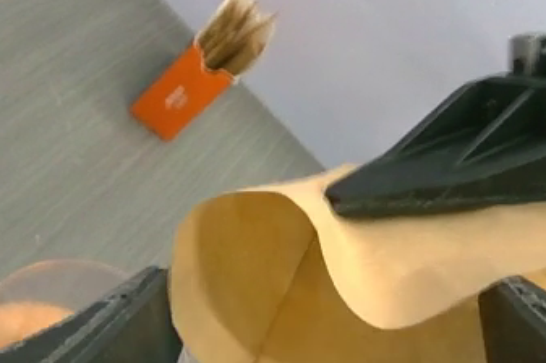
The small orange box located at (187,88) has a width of 2 inches.
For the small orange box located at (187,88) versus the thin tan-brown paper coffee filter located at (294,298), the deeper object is the small orange box.
